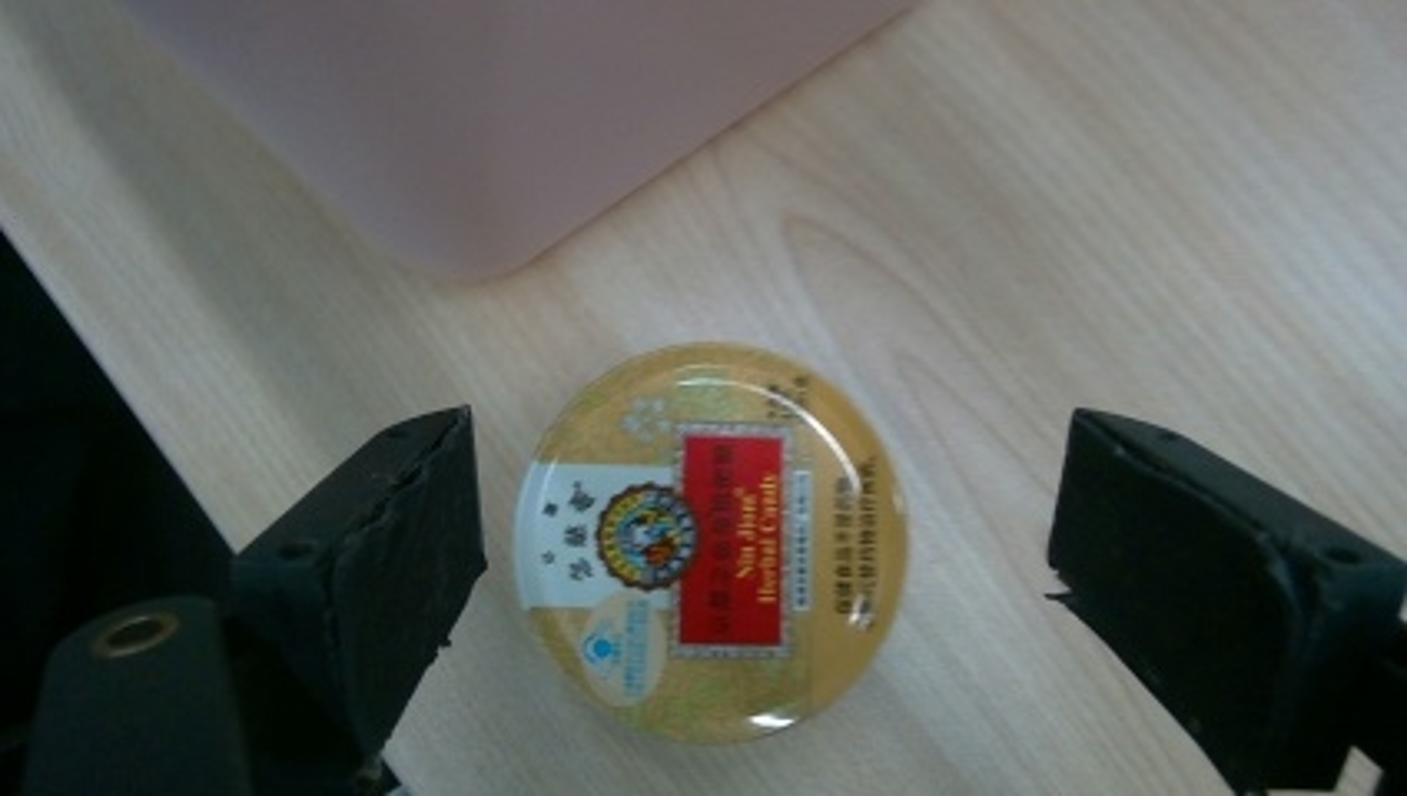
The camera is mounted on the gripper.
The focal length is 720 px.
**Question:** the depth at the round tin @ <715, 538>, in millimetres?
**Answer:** approx. 126 millimetres

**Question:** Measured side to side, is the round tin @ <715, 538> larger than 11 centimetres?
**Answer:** no

